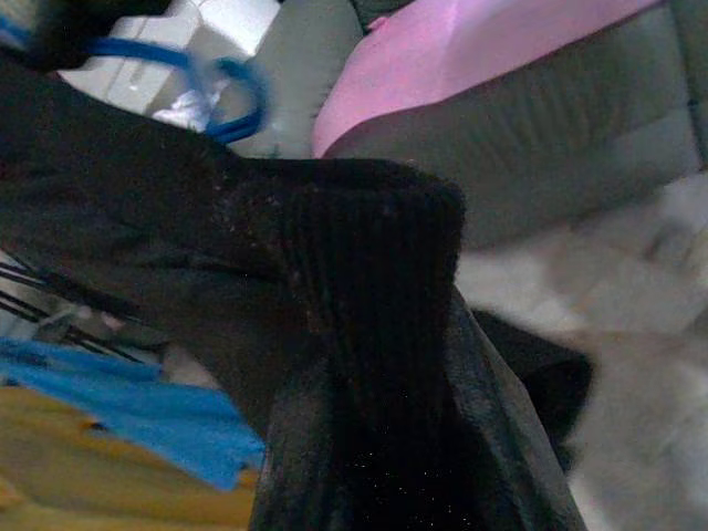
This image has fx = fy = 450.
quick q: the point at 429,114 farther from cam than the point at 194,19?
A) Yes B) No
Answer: B) No
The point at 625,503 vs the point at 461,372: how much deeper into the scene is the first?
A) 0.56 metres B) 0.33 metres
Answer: A) 0.56 metres
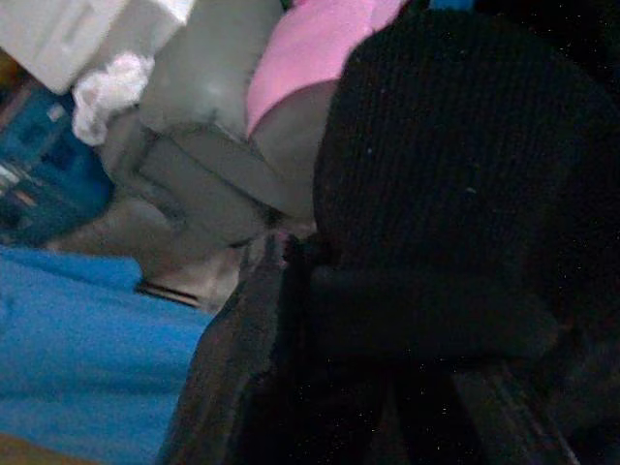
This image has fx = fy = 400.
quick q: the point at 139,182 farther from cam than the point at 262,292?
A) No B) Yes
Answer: B) Yes
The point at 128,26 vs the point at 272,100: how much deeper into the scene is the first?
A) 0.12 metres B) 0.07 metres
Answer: A) 0.12 metres
